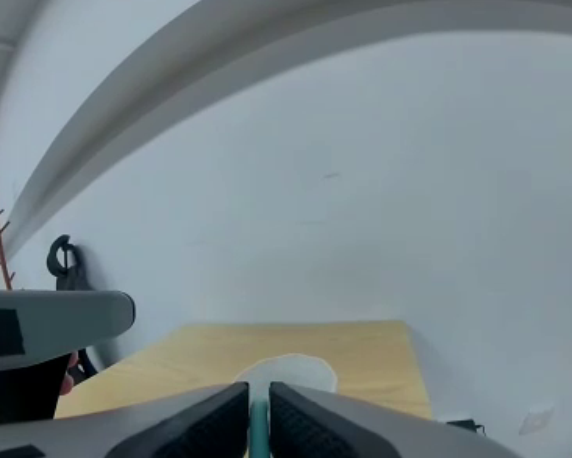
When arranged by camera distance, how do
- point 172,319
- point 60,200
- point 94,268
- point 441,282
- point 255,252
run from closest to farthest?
point 441,282, point 255,252, point 172,319, point 94,268, point 60,200

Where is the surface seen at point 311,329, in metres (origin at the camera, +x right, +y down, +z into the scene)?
(0.062, 0.224, 0.501)

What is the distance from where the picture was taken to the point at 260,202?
21.86 inches

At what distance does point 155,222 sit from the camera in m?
0.672

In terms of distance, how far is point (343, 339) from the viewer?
43.6 centimetres

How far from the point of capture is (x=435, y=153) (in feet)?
1.415

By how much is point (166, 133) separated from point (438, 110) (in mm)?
688

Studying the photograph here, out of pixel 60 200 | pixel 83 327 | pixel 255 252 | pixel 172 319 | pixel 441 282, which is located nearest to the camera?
pixel 83 327

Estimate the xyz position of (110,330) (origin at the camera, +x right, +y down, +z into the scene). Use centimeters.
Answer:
(-8.9, 4.9, 9.2)

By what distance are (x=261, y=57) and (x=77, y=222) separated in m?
1.026

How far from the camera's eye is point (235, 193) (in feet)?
1.886

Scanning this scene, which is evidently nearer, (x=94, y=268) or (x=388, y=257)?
(x=388, y=257)

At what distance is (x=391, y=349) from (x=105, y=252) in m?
1.010

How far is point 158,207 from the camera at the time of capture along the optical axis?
0.663 metres

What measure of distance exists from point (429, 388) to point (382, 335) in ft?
0.699

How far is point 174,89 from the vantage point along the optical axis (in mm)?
625

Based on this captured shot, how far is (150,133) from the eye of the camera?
0.661m

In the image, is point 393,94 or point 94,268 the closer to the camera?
point 393,94

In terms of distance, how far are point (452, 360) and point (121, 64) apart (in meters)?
1.085

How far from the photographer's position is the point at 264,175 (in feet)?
1.800

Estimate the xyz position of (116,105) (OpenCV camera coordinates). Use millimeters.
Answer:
(-541, -433, 638)

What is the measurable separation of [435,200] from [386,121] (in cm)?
18.4
